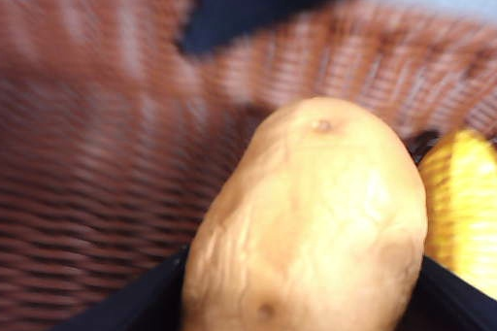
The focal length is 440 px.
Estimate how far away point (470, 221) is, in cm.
19.5
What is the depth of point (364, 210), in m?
0.089
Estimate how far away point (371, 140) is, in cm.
10.0
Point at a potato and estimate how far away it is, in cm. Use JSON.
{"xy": [303, 256], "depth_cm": 8.4}
